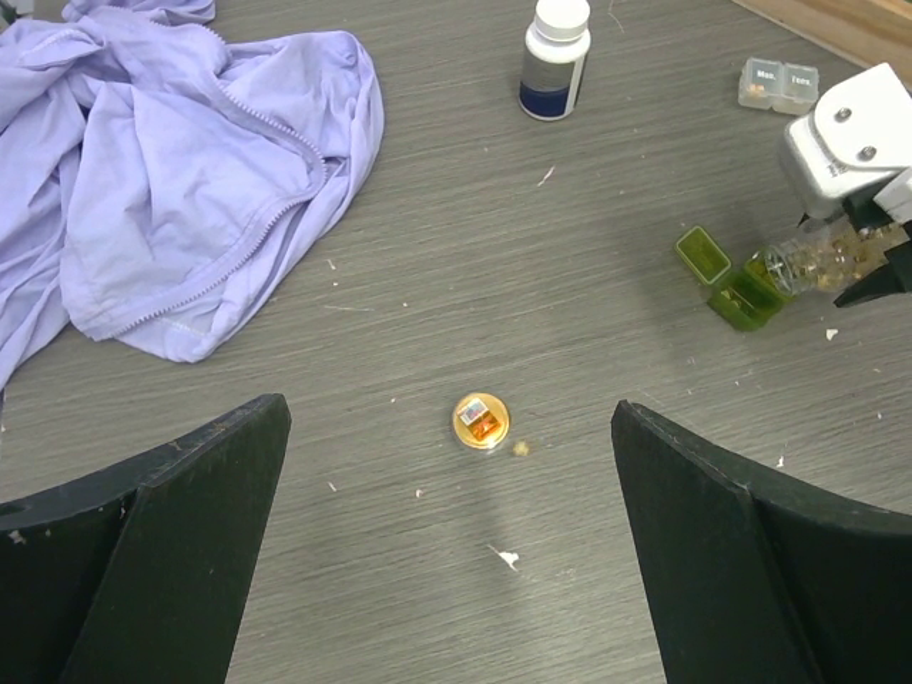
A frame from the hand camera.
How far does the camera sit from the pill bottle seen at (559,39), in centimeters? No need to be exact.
40 centimeters
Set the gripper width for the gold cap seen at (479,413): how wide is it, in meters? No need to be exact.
0.04 meters
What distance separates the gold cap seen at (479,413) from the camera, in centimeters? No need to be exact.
36 centimeters
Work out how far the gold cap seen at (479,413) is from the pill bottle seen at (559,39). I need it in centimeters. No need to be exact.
28 centimeters
